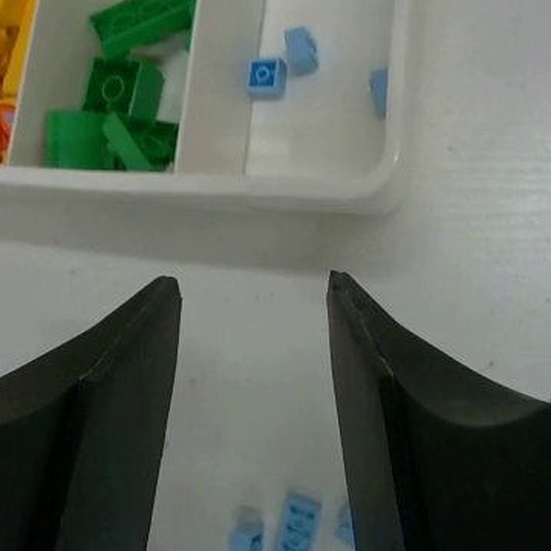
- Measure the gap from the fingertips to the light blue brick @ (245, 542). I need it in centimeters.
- Something like 16.1 cm.
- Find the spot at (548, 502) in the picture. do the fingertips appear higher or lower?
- The fingertips are higher in the picture.
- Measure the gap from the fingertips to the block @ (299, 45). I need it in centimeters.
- Something like 16.1 cm.
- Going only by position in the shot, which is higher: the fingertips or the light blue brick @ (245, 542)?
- The fingertips are higher in the shot.
